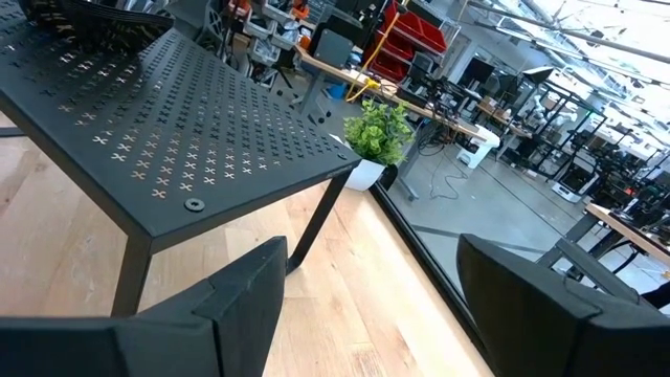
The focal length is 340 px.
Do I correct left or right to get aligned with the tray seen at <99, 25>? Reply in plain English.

I'm going with left.

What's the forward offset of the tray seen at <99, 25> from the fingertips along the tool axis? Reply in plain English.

17.1 cm in the pointing direction.

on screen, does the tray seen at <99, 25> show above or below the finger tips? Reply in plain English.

In the picture, the tray seen at <99, 25> is above the finger tips.

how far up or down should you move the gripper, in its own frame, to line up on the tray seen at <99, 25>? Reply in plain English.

A correction of 8.2 cm up.

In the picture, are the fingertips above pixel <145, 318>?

Yes.

